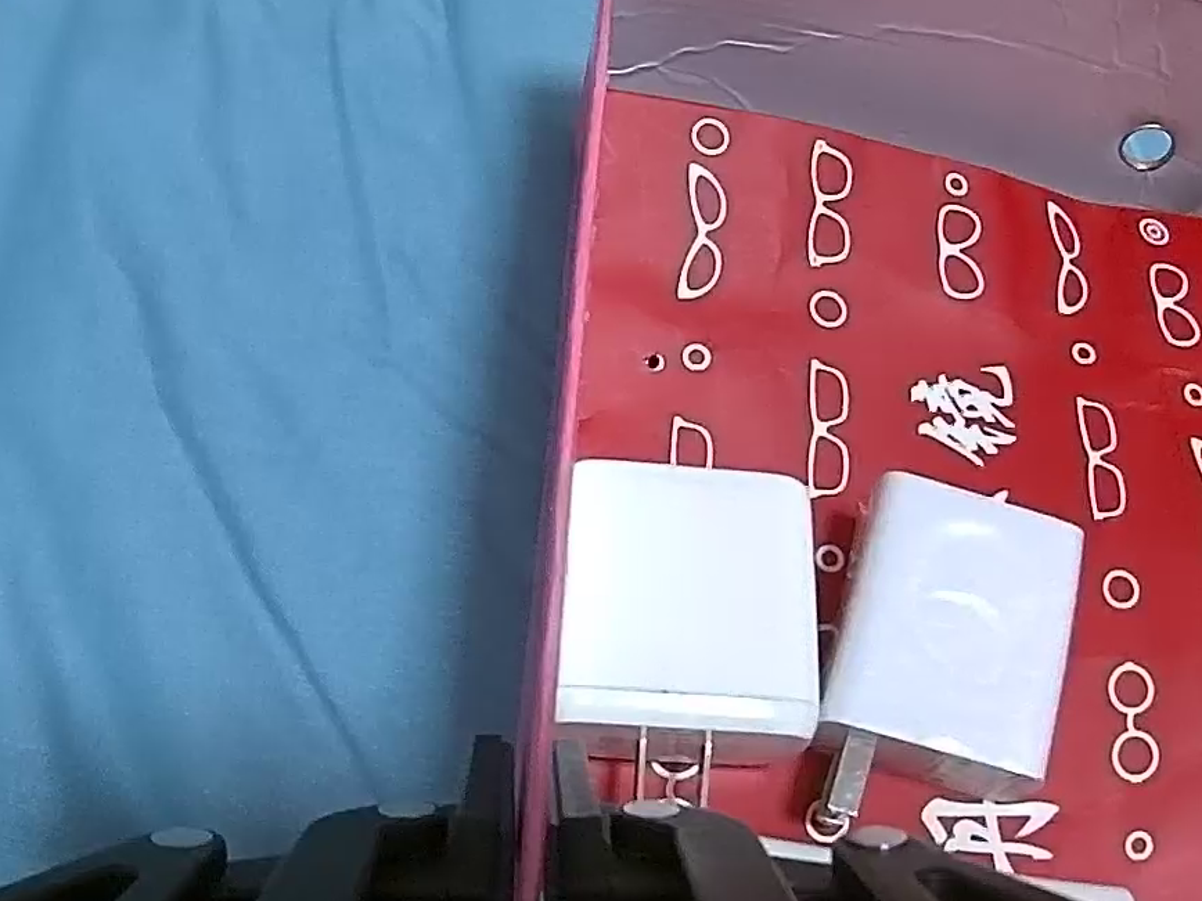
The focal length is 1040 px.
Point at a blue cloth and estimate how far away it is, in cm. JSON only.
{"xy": [147, 500], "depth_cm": 22.7}
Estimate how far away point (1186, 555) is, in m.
0.219
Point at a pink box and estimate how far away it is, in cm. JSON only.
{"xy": [917, 0], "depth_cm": 22.4}
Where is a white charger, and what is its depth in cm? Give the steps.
Position in the image: (686, 606)
Edges: (683, 763), (703, 467)
Apparent span = sqrt((703 - 683)**2 + (763 - 467)**2) = 297 px
Physical span ~ 5.5 cm
Distance = focal length * physical span / apparent span = 1040 * 5.5 / 297 = 19.3 cm
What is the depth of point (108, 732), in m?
0.206
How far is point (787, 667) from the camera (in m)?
0.178
